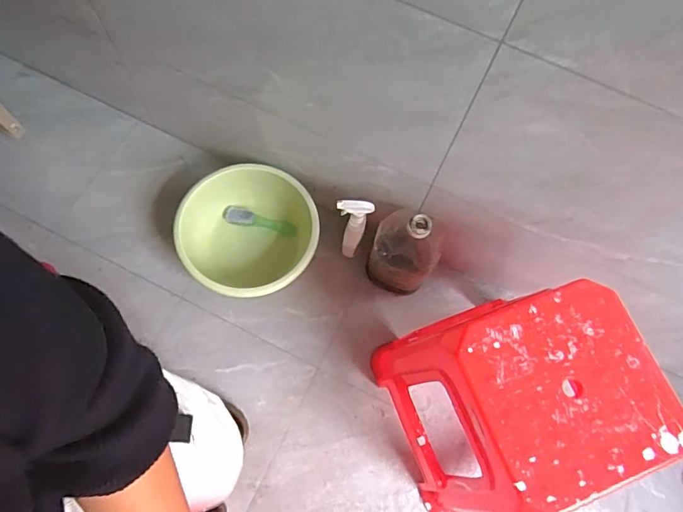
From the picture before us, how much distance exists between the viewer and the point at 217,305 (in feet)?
4.037

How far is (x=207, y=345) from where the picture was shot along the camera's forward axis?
1195mm

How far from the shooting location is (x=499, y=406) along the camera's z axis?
71.2cm

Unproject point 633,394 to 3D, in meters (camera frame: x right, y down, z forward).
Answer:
(0.448, 0.212, 0.729)

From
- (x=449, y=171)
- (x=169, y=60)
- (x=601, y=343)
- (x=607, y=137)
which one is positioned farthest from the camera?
(x=169, y=60)

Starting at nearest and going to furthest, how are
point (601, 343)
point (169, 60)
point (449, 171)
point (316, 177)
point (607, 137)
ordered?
point (607, 137), point (601, 343), point (449, 171), point (169, 60), point (316, 177)

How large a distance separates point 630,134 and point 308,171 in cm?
71.2

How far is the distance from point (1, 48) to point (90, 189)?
0.510 m

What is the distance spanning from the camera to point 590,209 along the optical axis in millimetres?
824

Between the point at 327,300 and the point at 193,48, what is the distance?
2.194 ft

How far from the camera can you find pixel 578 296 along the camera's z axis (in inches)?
30.58

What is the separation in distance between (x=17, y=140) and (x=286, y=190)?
83.3cm

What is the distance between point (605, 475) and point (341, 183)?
0.776m

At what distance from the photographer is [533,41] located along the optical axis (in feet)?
2.000

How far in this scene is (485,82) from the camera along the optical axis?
696 mm

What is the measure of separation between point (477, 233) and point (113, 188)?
3.263 ft

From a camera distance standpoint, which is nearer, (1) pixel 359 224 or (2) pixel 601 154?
(2) pixel 601 154

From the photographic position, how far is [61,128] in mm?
1398

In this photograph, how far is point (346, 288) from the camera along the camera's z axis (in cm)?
127.4

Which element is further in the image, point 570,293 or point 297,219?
point 297,219

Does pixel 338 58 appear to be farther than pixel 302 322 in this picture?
No

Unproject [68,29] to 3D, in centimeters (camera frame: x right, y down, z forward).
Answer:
(-66.0, -54.7, 114.9)

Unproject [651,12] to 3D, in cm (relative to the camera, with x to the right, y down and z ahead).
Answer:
(34.1, -26.8, 52.3)
